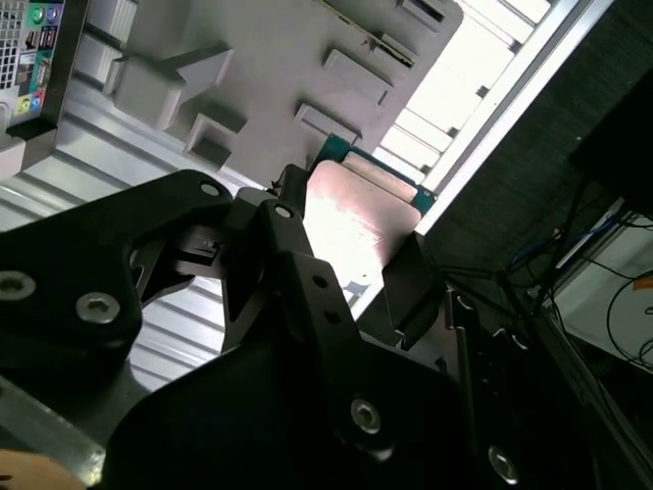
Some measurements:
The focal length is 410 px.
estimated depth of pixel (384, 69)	13 inches
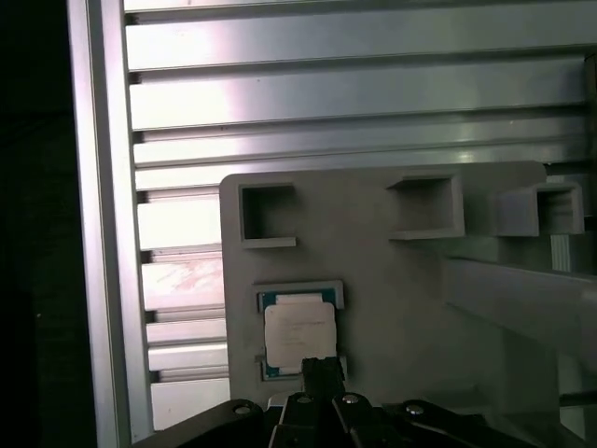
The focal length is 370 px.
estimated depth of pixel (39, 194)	42 inches
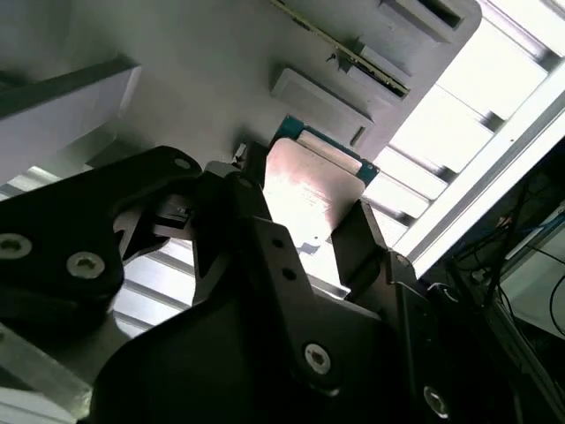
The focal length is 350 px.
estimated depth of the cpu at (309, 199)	6 inches
